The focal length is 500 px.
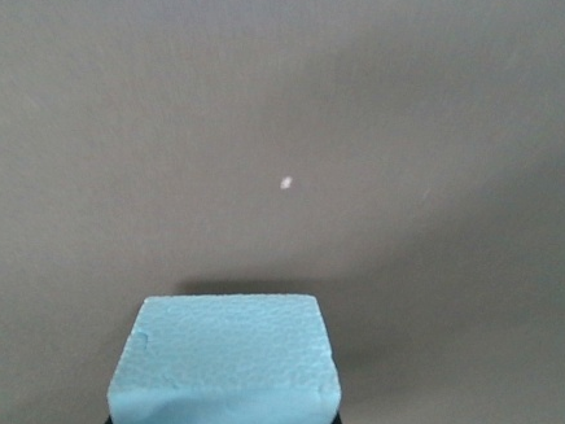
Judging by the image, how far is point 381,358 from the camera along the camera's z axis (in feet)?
0.669

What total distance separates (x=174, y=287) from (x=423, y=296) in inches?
3.83

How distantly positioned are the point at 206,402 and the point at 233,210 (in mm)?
77

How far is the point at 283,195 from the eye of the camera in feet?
0.602

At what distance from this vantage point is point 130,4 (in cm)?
16.2

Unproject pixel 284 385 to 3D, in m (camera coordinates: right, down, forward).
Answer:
(0.000, 0.044, 0.124)

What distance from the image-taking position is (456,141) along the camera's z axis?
0.188m

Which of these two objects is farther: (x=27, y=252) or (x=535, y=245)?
(x=535, y=245)

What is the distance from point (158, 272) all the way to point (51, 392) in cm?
6.6

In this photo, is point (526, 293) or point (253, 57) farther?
point (526, 293)

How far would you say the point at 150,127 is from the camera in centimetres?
17.2

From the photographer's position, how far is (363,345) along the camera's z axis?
20.1 cm

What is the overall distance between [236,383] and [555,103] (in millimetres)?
152

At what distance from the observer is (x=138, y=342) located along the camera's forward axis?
13.8 cm

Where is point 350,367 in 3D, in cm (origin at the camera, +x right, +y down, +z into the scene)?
(2.8, 6.3, 20.3)

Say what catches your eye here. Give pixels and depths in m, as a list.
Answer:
- light blue block [223,383]: 0.124 m

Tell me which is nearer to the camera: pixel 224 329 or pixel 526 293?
pixel 224 329

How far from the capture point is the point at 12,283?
17.6 cm
